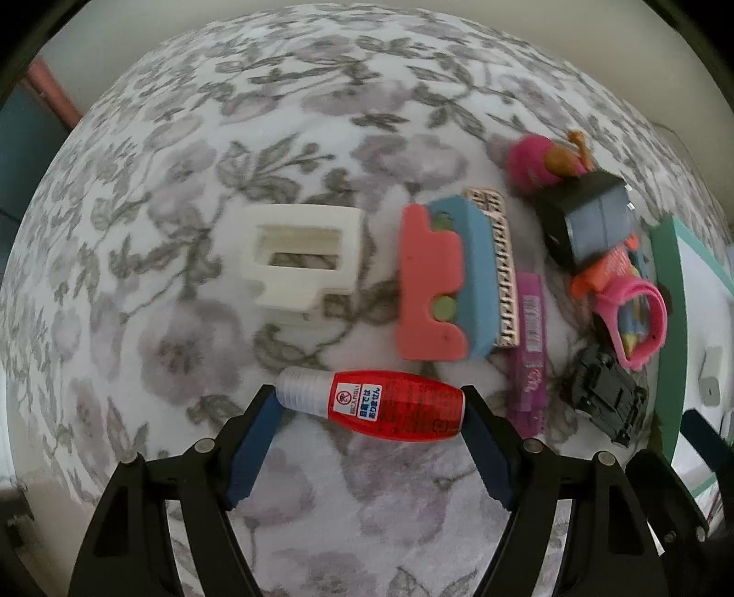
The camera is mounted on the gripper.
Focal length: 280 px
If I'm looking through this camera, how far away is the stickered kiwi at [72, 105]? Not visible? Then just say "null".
null
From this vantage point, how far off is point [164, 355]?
12.4 centimeters
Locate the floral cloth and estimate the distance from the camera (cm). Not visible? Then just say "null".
[320, 92], 15.8 centimeters
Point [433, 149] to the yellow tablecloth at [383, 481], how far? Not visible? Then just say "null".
null
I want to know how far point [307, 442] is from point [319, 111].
19.8 centimeters
